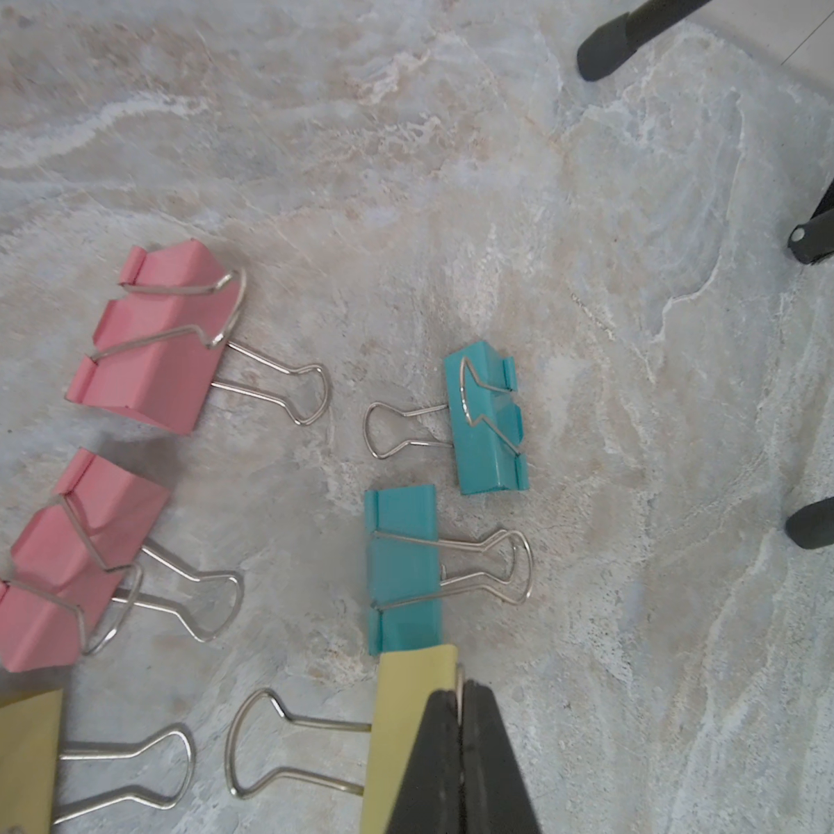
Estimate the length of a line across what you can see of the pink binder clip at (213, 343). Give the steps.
Actual span ~ 5.0 cm
Edges: (187, 433), (235, 272)
Apparent span = sqrt((235 - 187)**2 + (433 - 272)**2) = 168 px
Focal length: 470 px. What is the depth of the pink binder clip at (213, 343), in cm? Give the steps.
Distance from the camera = focal length * actual span / apparent span = 470 * 5.0 / 168 = 14.0 cm
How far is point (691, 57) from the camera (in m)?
0.269
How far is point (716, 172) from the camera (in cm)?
25.9
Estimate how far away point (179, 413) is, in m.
0.144
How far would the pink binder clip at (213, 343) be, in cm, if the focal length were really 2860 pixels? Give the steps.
Distance from the camera = focal length * actual span / apparent span = 2860 * 5.0 / 168 = 85.1 cm
